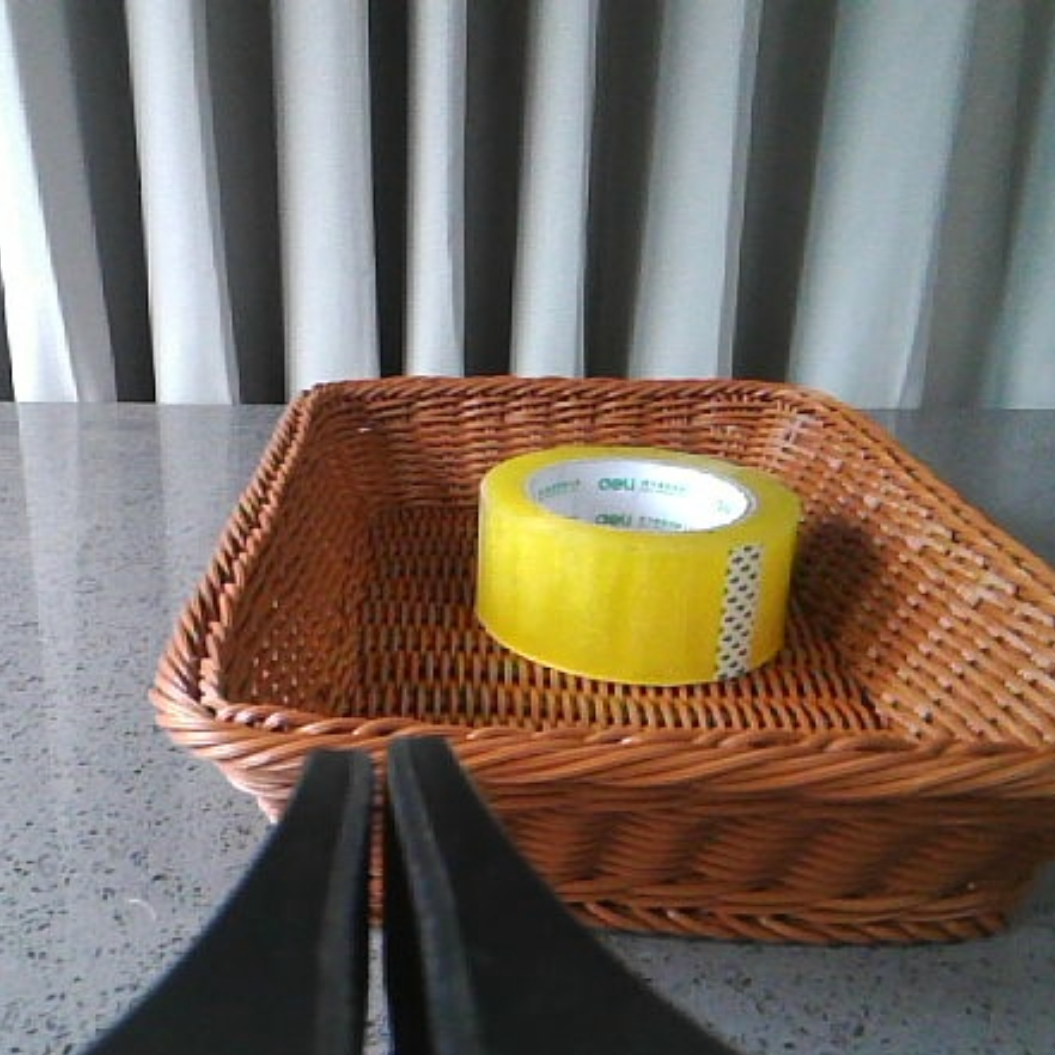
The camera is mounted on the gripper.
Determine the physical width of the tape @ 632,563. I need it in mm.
104mm.
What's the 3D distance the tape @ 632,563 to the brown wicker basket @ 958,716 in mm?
102mm.
